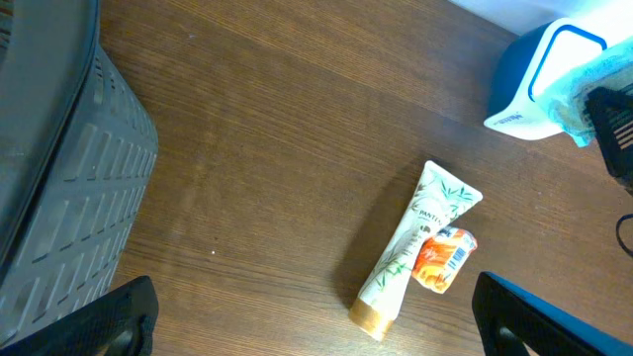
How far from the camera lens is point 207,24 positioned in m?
0.362

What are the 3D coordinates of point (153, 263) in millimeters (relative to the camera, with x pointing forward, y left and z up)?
(348, 178, -92)

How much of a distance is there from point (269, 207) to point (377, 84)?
0.663 feet

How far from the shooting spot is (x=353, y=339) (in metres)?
0.393

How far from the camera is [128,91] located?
0.214 metres

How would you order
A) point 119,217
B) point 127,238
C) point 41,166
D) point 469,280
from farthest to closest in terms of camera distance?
point 469,280, point 127,238, point 119,217, point 41,166

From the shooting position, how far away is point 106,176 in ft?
0.615

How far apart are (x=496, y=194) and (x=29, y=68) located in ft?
1.568

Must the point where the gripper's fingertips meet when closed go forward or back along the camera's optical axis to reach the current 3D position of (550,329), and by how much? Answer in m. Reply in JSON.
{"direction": "back", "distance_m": 0.031}

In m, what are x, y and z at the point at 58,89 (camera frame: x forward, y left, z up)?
(0.088, 0.072, 0.025)

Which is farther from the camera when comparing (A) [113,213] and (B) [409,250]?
(B) [409,250]

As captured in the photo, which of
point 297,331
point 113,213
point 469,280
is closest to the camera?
point 113,213

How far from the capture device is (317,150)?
386 mm

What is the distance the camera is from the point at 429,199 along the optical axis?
385 millimetres

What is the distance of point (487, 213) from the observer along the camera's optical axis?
0.432m

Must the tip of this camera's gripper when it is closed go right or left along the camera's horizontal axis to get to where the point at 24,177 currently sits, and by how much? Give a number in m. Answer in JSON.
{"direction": "left", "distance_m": 0.078}

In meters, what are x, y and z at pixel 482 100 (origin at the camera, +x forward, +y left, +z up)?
(0.433, -0.223, 0.107)

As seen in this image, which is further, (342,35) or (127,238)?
(342,35)

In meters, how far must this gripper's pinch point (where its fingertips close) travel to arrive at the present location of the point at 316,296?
0.308

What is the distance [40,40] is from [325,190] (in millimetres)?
318

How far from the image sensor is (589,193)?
0.468 metres

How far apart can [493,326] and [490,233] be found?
399 millimetres

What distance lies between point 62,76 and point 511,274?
1.686 feet

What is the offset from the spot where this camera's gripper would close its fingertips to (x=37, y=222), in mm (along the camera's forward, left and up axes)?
(31, 110, 16)

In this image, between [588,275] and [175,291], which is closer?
[175,291]

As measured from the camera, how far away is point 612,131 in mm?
284
